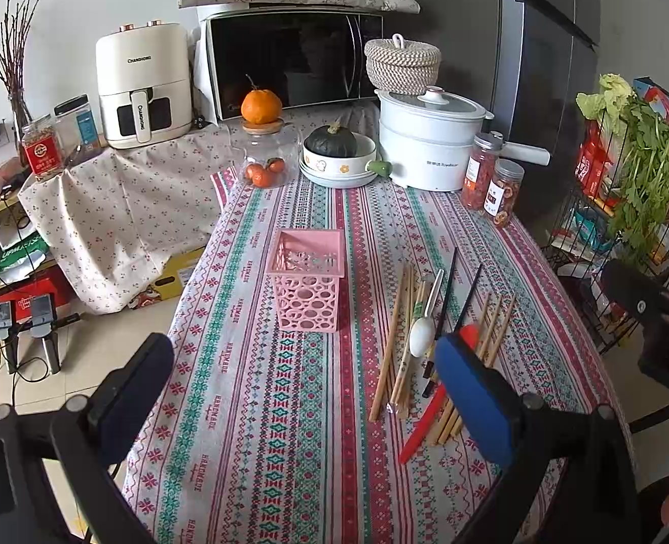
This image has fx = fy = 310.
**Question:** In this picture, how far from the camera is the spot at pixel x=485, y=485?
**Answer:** 8.8 inches

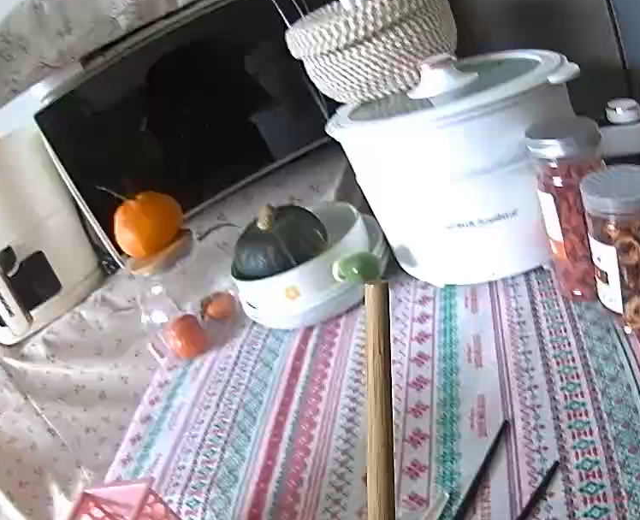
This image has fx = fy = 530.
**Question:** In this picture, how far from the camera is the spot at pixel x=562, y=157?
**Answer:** 13.9 inches

